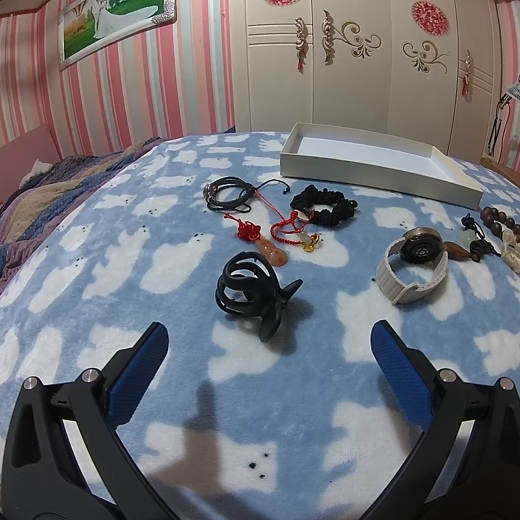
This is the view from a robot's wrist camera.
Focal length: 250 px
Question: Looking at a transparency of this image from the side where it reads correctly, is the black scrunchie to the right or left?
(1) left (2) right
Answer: (2) right

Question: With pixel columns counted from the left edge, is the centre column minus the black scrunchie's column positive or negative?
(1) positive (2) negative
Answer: (2) negative

